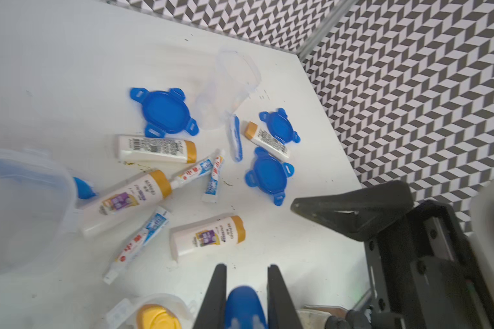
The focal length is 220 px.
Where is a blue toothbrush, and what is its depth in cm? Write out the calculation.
Location: (244, 307)
Endpoints: (225, 307), (262, 307)
Size in pixels = 262 − 225 = 37 px
Physical size ≈ 1.2 cm
Distance from the camera = focal length × physical size / size in pixels = 220 × 1.2 / 37 = 7.1 cm
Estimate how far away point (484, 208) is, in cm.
9.5
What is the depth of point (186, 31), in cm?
55.0
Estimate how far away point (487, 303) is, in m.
0.115
